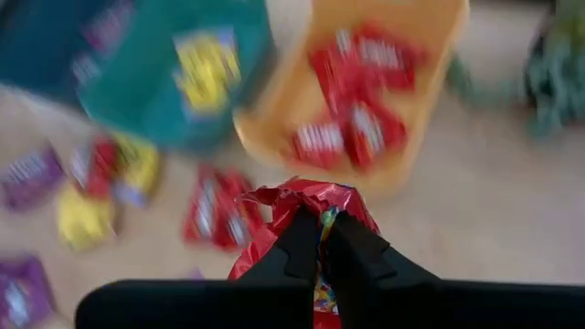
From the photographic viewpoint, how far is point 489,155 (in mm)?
271

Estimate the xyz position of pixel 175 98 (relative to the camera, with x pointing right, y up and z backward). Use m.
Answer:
(-0.144, 0.085, -0.364)

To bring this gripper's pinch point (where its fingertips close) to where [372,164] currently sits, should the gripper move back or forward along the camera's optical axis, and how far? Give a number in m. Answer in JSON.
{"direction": "forward", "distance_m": 0.176}

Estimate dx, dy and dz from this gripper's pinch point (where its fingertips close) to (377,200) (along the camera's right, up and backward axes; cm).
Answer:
(7.1, -1.4, -17.2)

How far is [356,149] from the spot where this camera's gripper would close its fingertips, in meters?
0.18

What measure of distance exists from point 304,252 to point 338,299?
25 mm

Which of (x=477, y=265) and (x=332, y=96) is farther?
(x=332, y=96)

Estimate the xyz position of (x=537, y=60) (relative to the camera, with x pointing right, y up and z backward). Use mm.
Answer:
(194, 84, -231)

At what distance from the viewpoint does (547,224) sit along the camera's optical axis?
0.25 meters

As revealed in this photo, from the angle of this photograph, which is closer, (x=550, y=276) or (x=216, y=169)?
(x=550, y=276)

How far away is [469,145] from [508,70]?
0.09 meters

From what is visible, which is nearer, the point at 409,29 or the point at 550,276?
the point at 550,276

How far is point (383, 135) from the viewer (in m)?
0.28

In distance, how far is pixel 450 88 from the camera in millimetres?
297

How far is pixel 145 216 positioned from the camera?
33.1cm

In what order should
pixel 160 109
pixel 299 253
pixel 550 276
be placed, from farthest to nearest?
pixel 160 109 > pixel 550 276 > pixel 299 253

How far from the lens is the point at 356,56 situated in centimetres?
30.7

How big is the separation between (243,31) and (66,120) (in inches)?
10.65

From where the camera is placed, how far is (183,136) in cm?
27.4

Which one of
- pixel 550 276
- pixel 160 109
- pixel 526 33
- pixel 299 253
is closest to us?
pixel 299 253

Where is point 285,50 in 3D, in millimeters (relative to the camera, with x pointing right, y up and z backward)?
(-7, 139, -354)

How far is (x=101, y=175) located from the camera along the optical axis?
1.058 feet

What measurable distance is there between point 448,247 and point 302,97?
205 millimetres

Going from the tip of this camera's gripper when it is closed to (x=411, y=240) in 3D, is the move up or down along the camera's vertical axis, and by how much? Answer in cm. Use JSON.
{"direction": "down", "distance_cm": 4.8}

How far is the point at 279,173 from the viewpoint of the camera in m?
0.31

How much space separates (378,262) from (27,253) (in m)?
0.45

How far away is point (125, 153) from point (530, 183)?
0.41 metres
